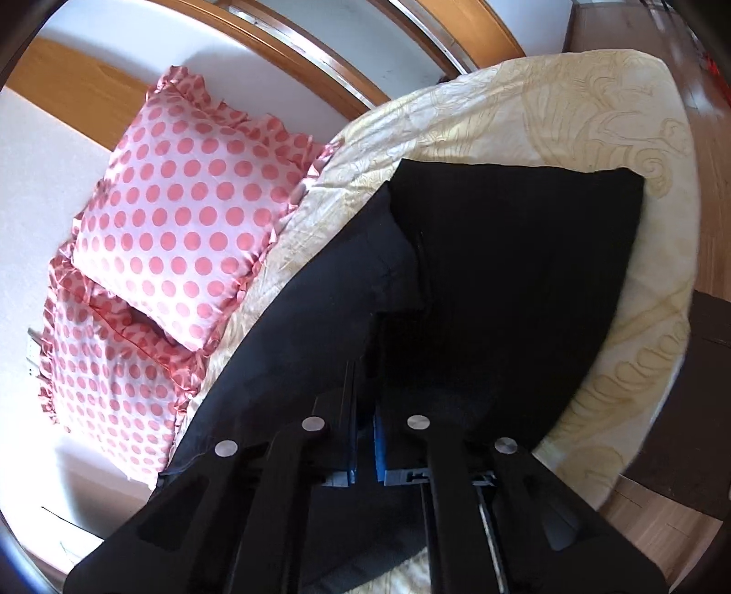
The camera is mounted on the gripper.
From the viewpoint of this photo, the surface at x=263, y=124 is 41 centimeters away.
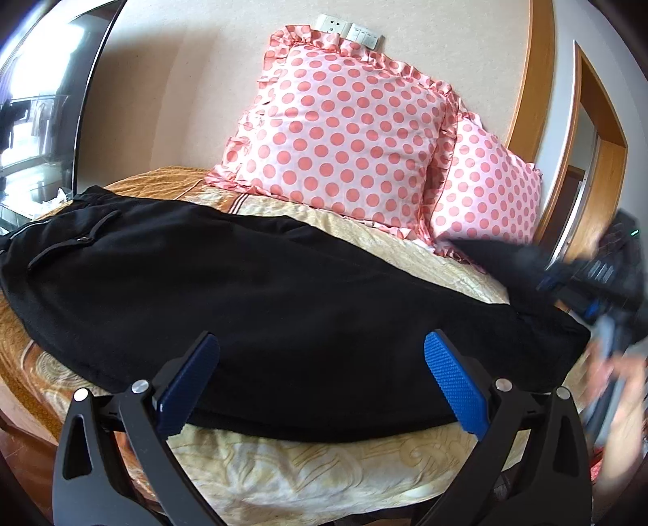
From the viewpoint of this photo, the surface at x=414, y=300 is 28 centimeters away.
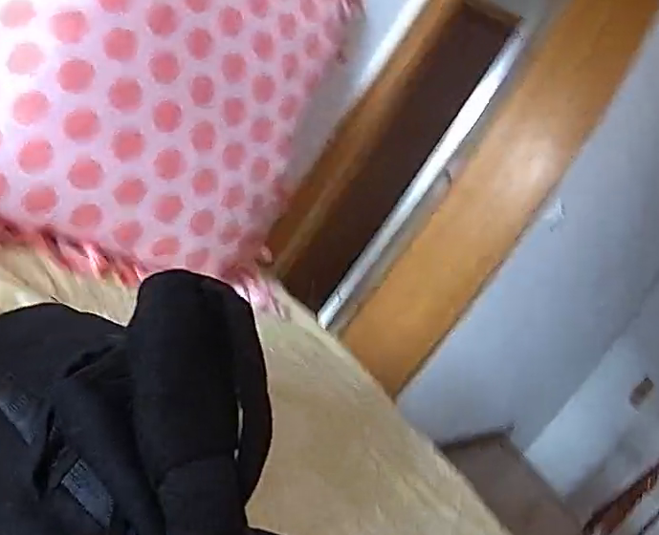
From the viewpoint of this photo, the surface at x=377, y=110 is 94 centimeters away.
